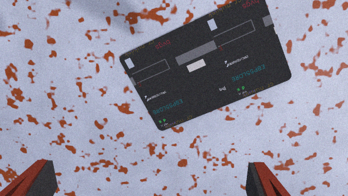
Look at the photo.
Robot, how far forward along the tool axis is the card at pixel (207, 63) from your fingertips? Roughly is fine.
Still 8 cm.
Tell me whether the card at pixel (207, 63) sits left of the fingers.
No
